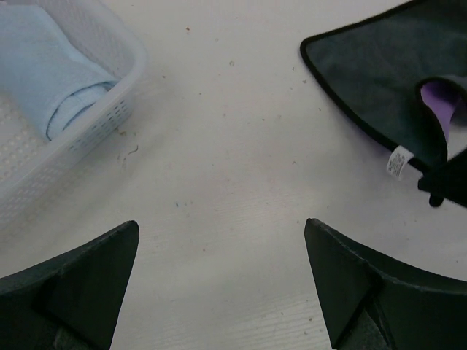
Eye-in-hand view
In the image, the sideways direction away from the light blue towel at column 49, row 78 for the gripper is right.
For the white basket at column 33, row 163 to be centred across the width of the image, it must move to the right.
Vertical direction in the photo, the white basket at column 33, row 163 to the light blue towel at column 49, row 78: up.
